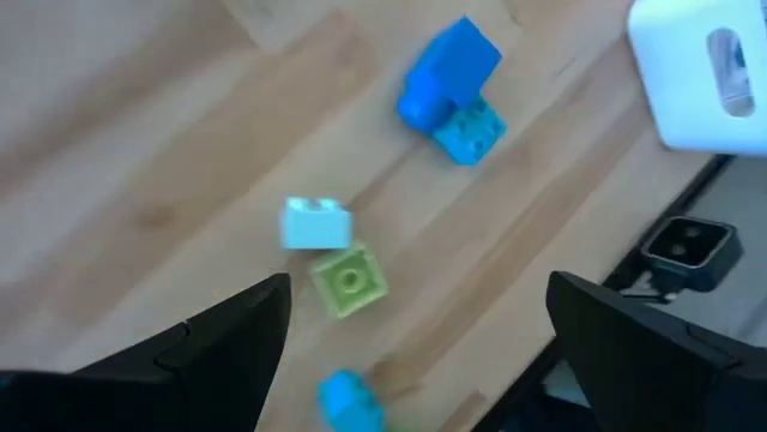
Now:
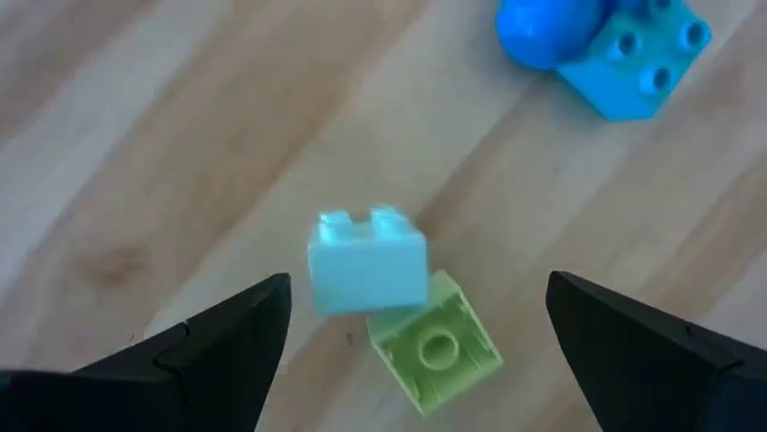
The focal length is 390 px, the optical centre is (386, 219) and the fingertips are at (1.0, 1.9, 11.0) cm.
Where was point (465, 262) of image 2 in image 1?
[372, 236]
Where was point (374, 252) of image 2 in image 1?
[323, 216]
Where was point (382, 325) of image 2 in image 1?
[321, 262]
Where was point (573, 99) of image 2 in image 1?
[440, 149]
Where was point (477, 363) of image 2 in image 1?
[374, 291]
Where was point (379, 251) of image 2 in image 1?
[325, 216]
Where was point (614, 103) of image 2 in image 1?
[459, 155]
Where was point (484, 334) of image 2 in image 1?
[379, 274]
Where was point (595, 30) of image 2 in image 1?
[448, 117]
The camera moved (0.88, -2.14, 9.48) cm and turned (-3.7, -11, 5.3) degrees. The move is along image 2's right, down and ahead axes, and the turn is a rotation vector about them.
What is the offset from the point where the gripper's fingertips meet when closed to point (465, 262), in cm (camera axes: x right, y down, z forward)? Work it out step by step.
Same point in image 1: (372, 236)
Lens distortion: small
With the camera's turn undone = (372, 236) rotated by (3.7, 11, -5.3) degrees = (448, 209)
Disparity in y = 209 - 262 = -53 px
Pixels from centre = 209 - 219 = -10 px
Depth = (focal length * move down - pixels from centre * move ahead) / disparity = (390 * (-2.14) - (-10) * 9.48) / (-53) = (-834.6 - (-94.8)) / (-53) = -739.8 / (-53) = 14.0 cm
Right of the camera = (x - centre x) * depth / focal length = (465 - 386) * 14.0 / 390 = 2.8 cm
Down from the camera = (y - centre y) * depth / focal length = (262 - 219) * 14.0 / 390 = 1.5 cm
From the fingertips = (right, down, depth) - fingertips = (2.8, 1.5, 14.0) - (1.0, 1.9, 11.0) = (1.8, -0.4, 3.0) cm
Between the fingers? no
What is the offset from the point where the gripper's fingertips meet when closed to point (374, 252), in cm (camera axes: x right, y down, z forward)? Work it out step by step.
Same point in image 1: (323, 216)
Lens distortion: small
With the camera's turn undone = (323, 216) rotated by (3.7, 11, -5.3) degrees = (397, 193)
Disparity in y = 193 - 252 = -59 px
Pixels from centre = 193 - 219 = -26 px
Depth = (focal length * move down - pixels from centre * move ahead) / disparity = (390 * (-2.14) - (-26) * 9.48) / (-59) = (-834.6 - (-246.48)) / (-59) = -588.12 / (-59) = 10.0 cm
Right of the camera = (x - centre x) * depth / focal length = (374 - 386) * 10.0 / 390 = -0.3 cm
Down from the camera = (y - centre y) * depth / focal length = (252 - 219) * 10.0 / 390 = 0.8 cm
From the fingertips = (right, down, depth) - fingertips = (-0.3, 0.8, 10.0) - (1.0, 1.9, 11.0) = (-1.3, -1.1, -1.0) cm
Between the fingers? maybe
